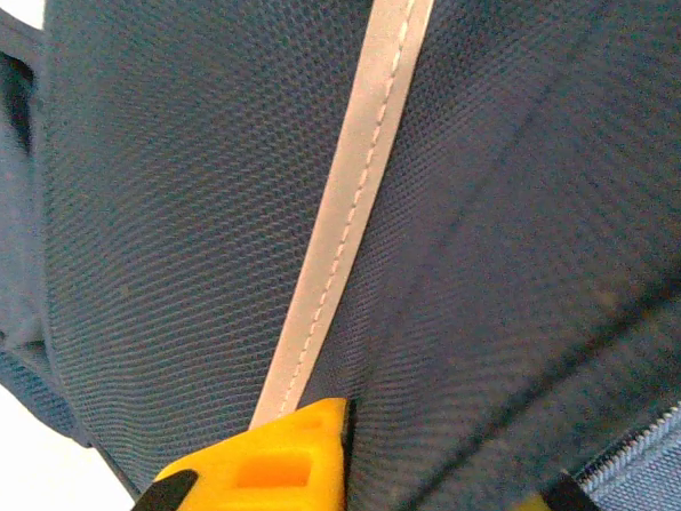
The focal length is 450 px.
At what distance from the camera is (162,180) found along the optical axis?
110 millimetres

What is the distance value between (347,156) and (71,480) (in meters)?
0.356

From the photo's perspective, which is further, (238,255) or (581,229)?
(238,255)

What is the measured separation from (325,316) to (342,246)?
0.058 feet

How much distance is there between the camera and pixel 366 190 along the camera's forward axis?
9.3 cm

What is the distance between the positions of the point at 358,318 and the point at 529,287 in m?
0.047

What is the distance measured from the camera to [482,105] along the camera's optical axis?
7.3 centimetres

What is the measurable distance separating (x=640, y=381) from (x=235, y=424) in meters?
0.105

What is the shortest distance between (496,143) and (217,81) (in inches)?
2.47

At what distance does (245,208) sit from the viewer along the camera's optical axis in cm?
10.4

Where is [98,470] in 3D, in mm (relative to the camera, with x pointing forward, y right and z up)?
(308, -167, -148)

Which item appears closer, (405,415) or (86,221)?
(405,415)

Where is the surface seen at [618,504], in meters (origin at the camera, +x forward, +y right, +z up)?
(0.094, 0.060, -0.054)

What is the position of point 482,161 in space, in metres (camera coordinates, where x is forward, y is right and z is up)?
(0.070, 0.023, 0.015)

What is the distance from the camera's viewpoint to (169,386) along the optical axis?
129 millimetres

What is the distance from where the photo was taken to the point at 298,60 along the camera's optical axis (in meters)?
0.091

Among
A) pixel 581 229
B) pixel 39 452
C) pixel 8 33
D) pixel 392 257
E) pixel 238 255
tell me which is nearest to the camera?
pixel 581 229

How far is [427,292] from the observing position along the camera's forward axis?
72 mm

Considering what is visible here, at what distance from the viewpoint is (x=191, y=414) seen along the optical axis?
0.128 meters

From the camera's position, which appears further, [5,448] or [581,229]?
[5,448]

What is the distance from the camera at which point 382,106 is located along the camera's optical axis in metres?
0.086

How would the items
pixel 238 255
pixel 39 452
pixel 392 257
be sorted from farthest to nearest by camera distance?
pixel 39 452 > pixel 238 255 > pixel 392 257
